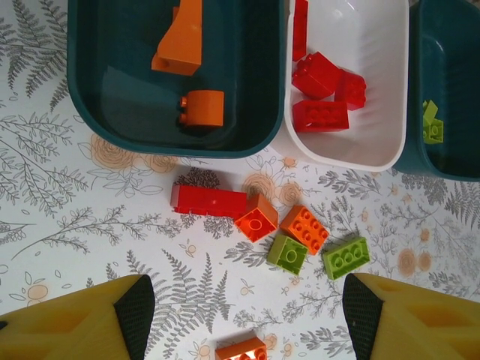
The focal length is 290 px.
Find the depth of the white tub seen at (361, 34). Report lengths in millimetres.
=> I'd estimate 378 mm.
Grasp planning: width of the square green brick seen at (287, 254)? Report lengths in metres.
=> 0.037 m
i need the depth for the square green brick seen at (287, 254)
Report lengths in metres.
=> 0.312 m.
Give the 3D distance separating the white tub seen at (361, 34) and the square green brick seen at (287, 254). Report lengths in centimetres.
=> 29.8 cm
